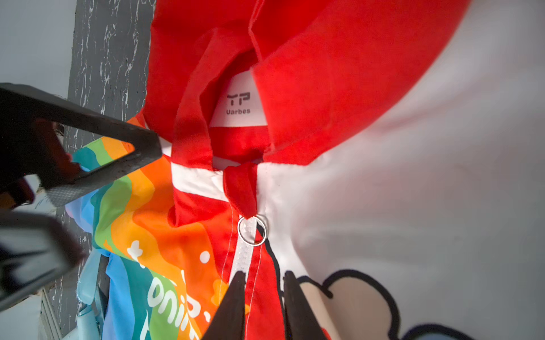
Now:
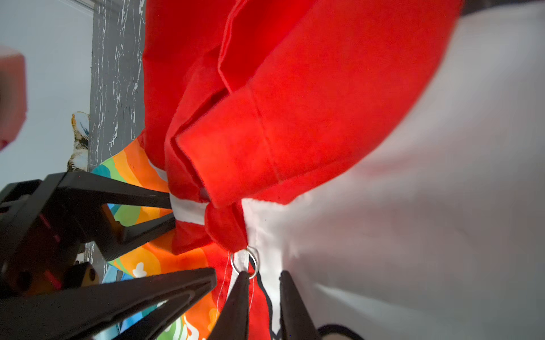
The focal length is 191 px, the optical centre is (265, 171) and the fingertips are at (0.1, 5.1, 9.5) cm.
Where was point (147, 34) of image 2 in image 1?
[156, 4]
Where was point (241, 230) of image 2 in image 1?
[253, 196]
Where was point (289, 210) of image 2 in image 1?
[307, 172]
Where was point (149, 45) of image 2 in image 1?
[159, 14]
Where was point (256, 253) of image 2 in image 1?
[266, 220]
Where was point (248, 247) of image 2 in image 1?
[257, 215]
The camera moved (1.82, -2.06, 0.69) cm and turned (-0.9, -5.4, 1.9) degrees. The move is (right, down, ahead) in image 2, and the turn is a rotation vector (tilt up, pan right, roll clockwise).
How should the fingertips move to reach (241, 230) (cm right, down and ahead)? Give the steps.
In image 1: (253, 196)
Lens distortion: small
Without the rotation = (253, 196) rotated by (0.9, 5.4, -1.9) degrees = (272, 193)
Disparity in y = 193 - 230 = -37 px
Pixels from centre = 193 - 171 = 22 px
Depth = (focal length × move down - pixels from centre × move ahead) / disparity = (191 × (-2.06) - 22 × 0.69) / (-37) = (-393.46 - 15.18) / (-37) = -408.64 / (-37) = 11.0 cm
Right of the camera ≈ -1.4 cm
Down from the camera ≈ 3.2 cm
Offset = (right, down, depth) - fingertips = (-1.4, 3.2, 11.0) - (0.1, 5.1, 9.5) = (-1.5, -1.9, 1.5) cm
Between the fingers? no
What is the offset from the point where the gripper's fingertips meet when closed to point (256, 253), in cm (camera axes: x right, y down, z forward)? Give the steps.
In image 1: (266, 220)
Lens distortion: small
Without the rotation = (266, 220) rotated by (0.9, 5.4, -1.9) degrees = (286, 217)
Disparity in y = 217 - 253 = -36 px
Pixels from centre = 217 - 171 = 46 px
Depth = (focal length × move down - pixels from centre × move ahead) / disparity = (191 × (-2.06) - 46 × 0.69) / (-36) = (-393.46 - 31.74) / (-36) = -425.2 / (-36) = 11.8 cm
Right of the camera ≈ -0.6 cm
Down from the camera ≈ 4.7 cm
Offset = (right, down, depth) - fingertips = (-0.6, 4.7, 11.8) - (0.1, 5.1, 9.5) = (-0.7, -0.4, 2.3) cm
Between the fingers? no
